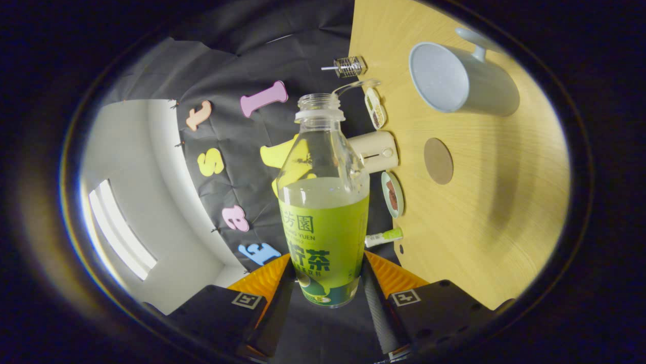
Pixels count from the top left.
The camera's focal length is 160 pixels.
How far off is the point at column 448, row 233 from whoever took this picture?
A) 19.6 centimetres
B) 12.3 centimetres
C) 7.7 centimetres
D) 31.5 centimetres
D) 31.5 centimetres
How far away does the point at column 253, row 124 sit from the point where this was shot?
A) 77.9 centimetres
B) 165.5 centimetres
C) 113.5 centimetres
A) 77.9 centimetres
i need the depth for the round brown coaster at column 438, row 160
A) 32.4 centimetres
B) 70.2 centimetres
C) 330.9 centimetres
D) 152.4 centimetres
A) 32.4 centimetres
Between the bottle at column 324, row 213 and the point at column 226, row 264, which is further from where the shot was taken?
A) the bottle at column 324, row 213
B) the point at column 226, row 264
B) the point at column 226, row 264
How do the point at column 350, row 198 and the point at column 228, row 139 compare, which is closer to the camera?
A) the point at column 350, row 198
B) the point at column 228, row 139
A) the point at column 350, row 198
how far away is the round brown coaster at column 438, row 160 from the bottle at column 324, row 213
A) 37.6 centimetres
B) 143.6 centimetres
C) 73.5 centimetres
A) 37.6 centimetres
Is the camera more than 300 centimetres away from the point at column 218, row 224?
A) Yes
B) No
B) No
